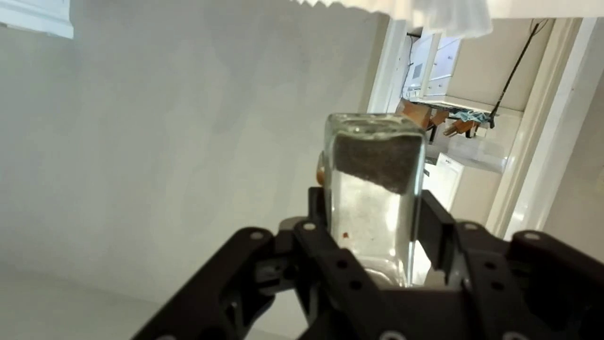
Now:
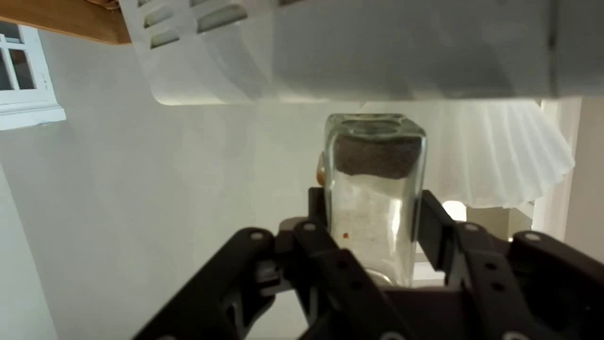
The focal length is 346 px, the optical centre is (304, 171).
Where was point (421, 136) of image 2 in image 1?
moved
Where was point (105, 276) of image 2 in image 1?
[60, 205]
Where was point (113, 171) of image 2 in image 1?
[101, 103]
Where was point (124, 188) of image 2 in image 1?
[107, 123]
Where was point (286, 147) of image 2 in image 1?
[276, 130]
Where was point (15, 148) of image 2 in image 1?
[14, 52]
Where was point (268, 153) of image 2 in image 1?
[257, 130]
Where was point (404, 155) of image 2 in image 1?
moved
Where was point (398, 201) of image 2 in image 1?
moved
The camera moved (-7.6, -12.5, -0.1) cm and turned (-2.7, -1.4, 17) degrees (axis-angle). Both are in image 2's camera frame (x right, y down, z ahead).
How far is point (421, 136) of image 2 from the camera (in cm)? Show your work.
Match in image 1: it moved, so can't triangulate
Estimated depth: about 13.9 cm
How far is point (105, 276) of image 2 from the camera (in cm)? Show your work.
Match in image 1: (60, 205)
Lens distortion: small
Corrected for the turn = (60, 205) rotated by (2.7, 1.4, -17) degrees = (92, 255)
Disparity in y = 255 - 276 = -21 px
Pixels from centre = 255 - 171 = 84 px
Depth = (focal length * move down - pixels from centre * move ahead) / disparity = (346 * (-12.5) - 84 * (-0.1)) / (-21) = (-4325 - (-8.4)) / (-21) = -4316.6 / (-21) = 205.6 cm
